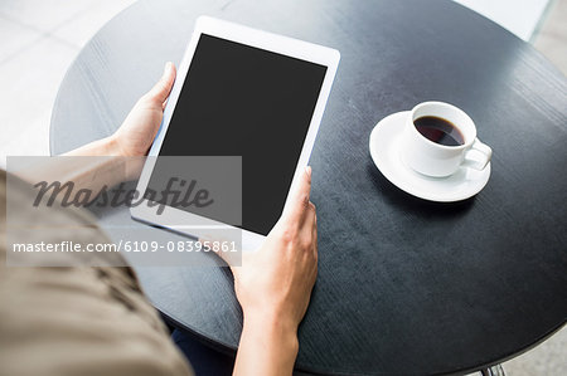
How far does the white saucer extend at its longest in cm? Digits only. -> 13.2
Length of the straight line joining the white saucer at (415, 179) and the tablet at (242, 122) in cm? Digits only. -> 20.8
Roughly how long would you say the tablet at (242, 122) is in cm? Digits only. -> 24.4
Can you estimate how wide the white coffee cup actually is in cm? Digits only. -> 8.2
